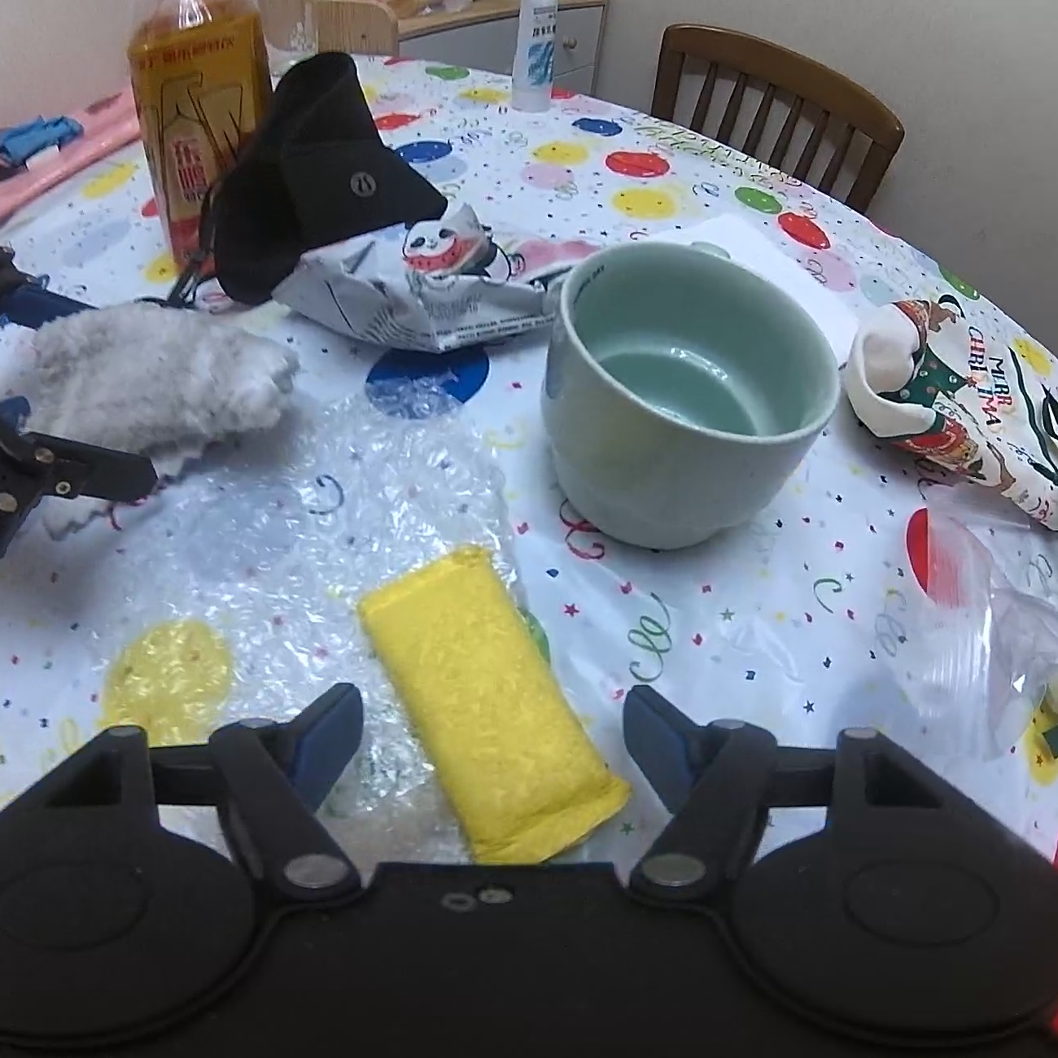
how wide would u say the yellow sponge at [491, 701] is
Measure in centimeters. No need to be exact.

roughly 4 centimeters

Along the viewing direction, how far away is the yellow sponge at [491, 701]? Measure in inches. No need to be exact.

roughly 6 inches

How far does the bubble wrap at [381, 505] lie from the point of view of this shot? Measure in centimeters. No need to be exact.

roughly 21 centimeters

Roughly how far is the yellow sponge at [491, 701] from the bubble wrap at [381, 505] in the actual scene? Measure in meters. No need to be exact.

roughly 0.09 meters

